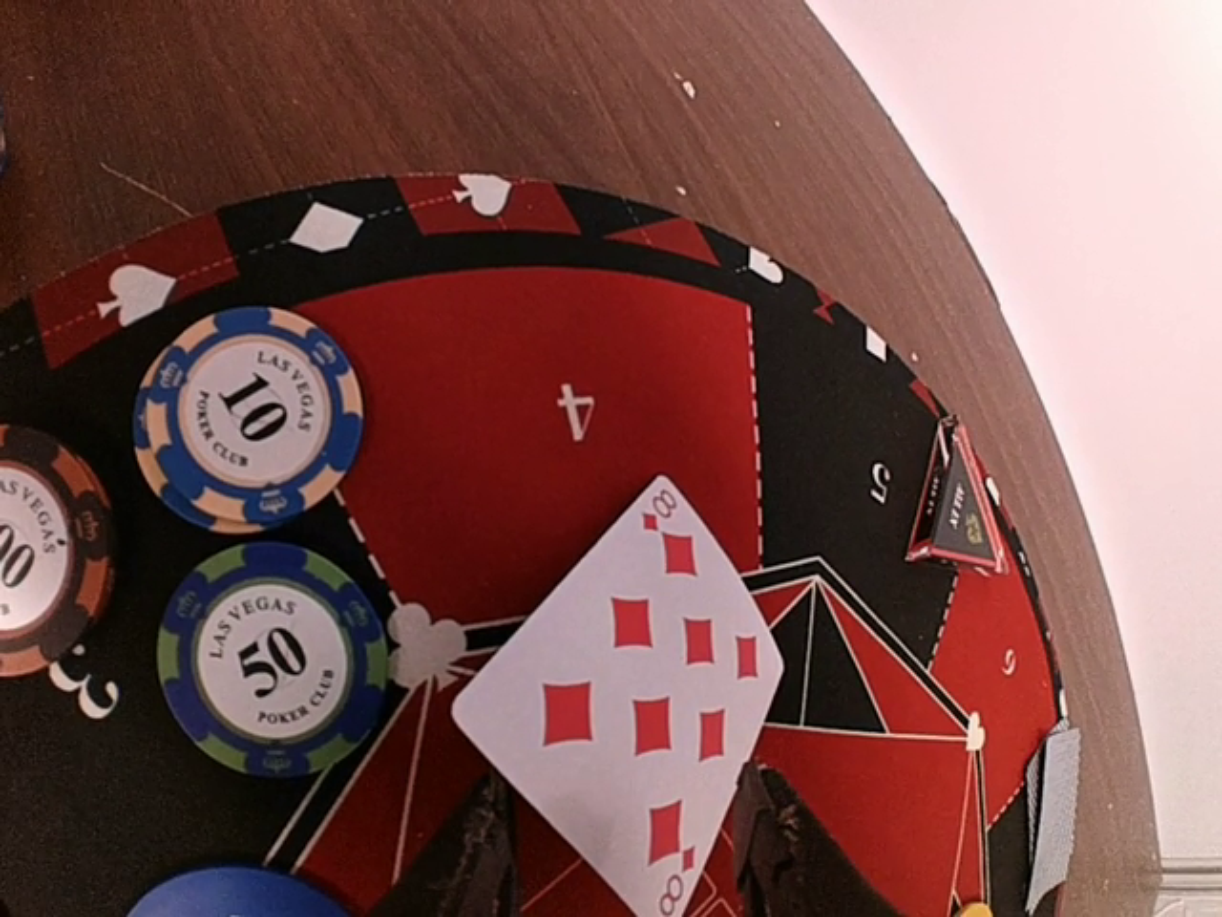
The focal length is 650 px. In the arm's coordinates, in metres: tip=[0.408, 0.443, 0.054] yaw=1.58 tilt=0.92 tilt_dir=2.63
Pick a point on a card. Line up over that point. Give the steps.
Card: pixel (617, 711)
Spot straight below the gripper: (599, 791)
Offset right in the image ≈ 0.006 m
Offset up in the image ≈ 0.014 m
Image right, in the arm's axes = (cos(yaw), sin(yaw)) = (cos(1.58), sin(1.58)) = (-0.009, 1.000)
Image up, in the arm's axes = (-sin(yaw), cos(yaw)) = (-1.000, -0.009)
Move = offset right × image right + offset up × image up = 0.006 × (-0.009, 1.000) + 0.014 × (-1.000, -0.009) = (-0.014, 0.006) m
Target = tip + move = (0.408, 0.443) + (-0.014, 0.006) = (0.394, 0.449) m
Distance to move = √((-0.014)² + 0.006²) = 0.015 m
Already lined up (within 0.02 m)? 0.015 < 0.02, so yes
